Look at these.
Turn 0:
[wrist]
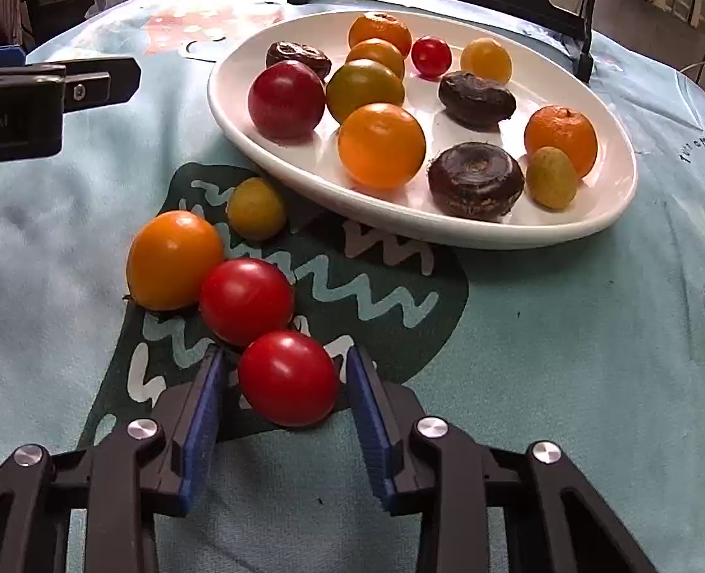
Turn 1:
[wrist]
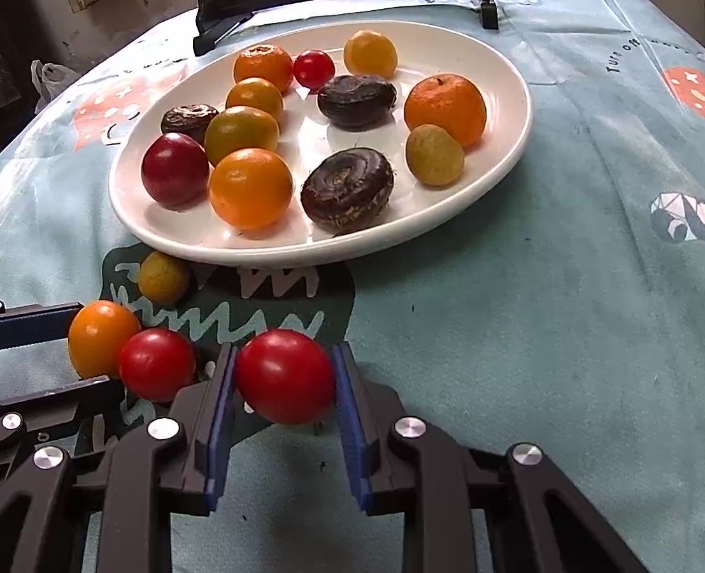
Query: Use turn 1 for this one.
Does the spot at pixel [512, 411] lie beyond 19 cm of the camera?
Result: Nope.
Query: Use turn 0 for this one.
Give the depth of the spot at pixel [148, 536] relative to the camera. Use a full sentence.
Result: Measured from the camera, the spot at pixel [148, 536] is 5.1 cm away.
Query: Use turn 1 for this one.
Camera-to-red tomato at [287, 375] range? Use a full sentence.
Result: The camera sees the red tomato at [287, 375] at a depth of 10.6 cm.
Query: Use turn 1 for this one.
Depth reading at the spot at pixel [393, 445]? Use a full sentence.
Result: The range from the camera to the spot at pixel [393, 445] is 8.0 cm.
